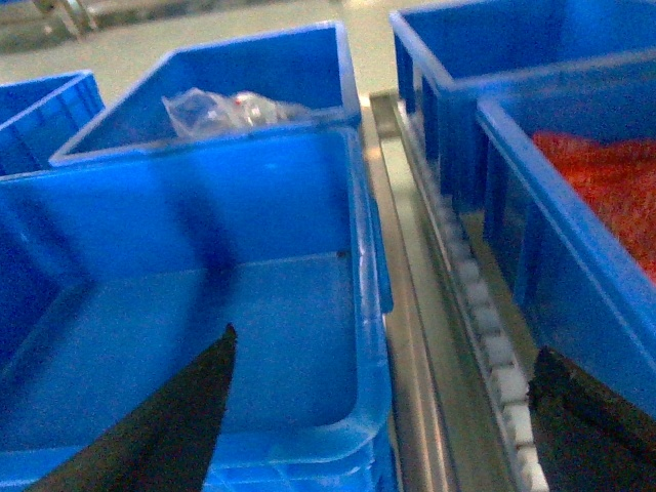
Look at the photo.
camera range to the box located at x=206, y=308 = 46.5 cm.
